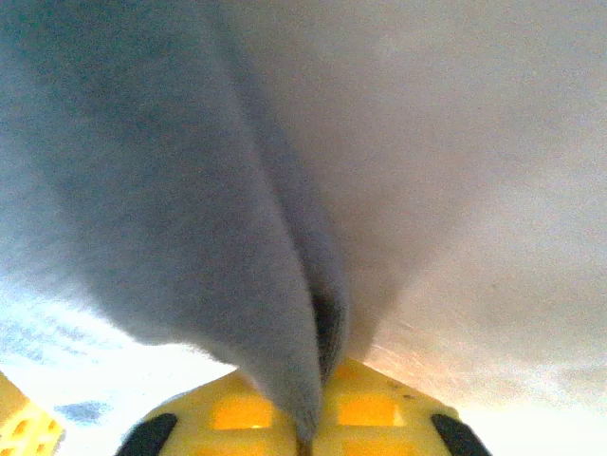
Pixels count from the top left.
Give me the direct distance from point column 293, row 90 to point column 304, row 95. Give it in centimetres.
0.2 cm

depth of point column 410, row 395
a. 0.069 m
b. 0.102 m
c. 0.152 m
a

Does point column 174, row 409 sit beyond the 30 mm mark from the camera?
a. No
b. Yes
b

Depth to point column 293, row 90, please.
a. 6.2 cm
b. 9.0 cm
a

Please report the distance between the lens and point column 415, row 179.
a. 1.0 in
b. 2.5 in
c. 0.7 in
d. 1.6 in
b

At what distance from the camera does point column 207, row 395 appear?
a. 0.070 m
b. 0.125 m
a

